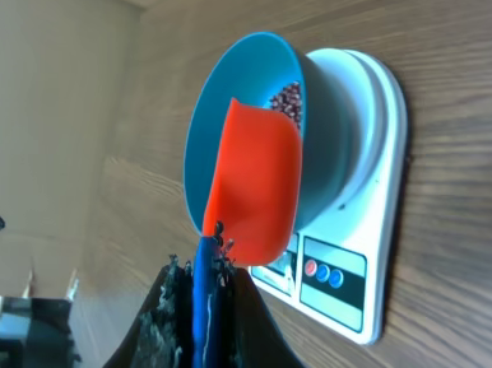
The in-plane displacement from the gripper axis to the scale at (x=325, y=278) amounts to 82mm right and 162mm down.
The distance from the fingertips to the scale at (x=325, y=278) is 252mm.
